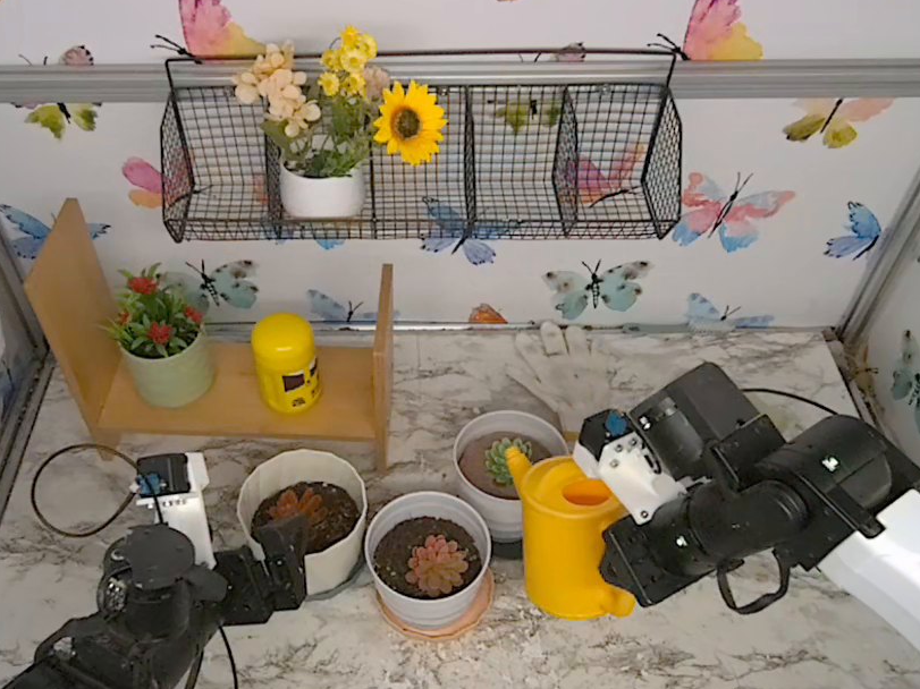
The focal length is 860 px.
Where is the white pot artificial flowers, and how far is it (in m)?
(322, 124), 0.878 m
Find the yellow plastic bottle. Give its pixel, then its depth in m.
(286, 356), 0.977 m
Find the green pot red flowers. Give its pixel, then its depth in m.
(167, 357), 0.971 m
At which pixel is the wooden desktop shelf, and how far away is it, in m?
(78, 313), 0.984 m
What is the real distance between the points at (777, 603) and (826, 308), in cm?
82.3
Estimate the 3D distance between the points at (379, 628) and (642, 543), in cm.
39.6
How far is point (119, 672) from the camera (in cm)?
53.8
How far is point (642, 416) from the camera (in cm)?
58.4
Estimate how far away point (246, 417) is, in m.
1.037
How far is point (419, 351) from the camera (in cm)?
121.5
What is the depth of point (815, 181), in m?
1.062
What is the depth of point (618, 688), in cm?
90.7
